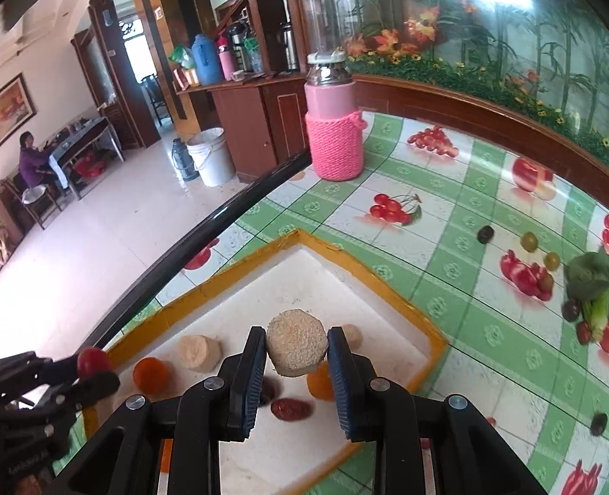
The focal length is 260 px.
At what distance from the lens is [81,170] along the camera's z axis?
102.93 inches

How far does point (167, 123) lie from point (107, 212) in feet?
7.576

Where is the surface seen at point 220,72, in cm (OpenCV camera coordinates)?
(-49.1, -107.7, 128.5)

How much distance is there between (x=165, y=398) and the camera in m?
0.188

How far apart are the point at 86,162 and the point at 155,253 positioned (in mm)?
2822

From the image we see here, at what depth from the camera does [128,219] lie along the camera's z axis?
5.862ft

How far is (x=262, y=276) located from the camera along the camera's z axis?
271 mm

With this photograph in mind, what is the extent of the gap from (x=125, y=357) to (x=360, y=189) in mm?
357

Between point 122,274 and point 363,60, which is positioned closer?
point 363,60

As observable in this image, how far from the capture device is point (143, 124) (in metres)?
2.792

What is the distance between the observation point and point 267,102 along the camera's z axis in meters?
1.200

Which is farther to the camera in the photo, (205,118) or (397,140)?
(205,118)

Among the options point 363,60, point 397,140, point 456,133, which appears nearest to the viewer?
point 456,133

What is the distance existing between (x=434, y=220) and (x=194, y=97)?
1.938 metres

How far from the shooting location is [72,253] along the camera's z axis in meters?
1.660

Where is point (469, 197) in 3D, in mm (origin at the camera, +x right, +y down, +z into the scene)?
(244, -77, 328)

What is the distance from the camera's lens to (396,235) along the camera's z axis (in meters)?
0.293

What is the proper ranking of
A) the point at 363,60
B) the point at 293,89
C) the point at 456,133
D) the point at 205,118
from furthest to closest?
the point at 205,118, the point at 293,89, the point at 363,60, the point at 456,133

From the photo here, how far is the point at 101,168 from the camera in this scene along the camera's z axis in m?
2.770

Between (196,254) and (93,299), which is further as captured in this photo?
(93,299)

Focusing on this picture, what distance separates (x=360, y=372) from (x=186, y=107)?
2.157 metres

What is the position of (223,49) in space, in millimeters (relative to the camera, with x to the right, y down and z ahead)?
(-437, -1140, 1128)

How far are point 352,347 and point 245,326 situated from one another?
0.101 meters
